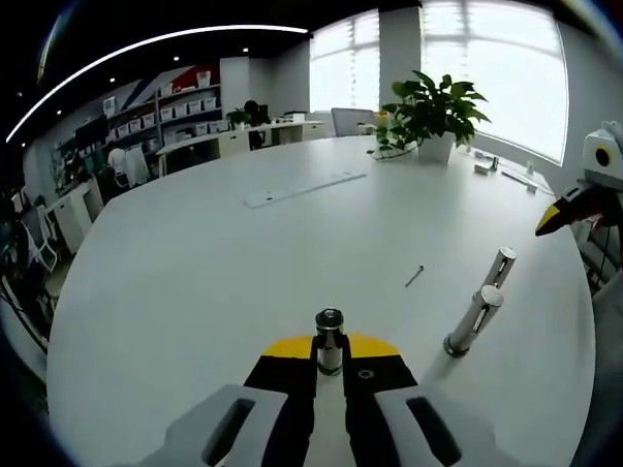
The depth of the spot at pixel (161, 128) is 3.6 m.
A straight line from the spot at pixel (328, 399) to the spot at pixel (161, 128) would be 5.5 m long.
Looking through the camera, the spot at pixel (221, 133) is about 2.4 m away.
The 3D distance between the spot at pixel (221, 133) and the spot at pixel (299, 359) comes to 2.9 m.
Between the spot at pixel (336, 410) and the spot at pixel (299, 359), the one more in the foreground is the spot at pixel (299, 359).
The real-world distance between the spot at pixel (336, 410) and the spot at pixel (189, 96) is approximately 5.6 m.
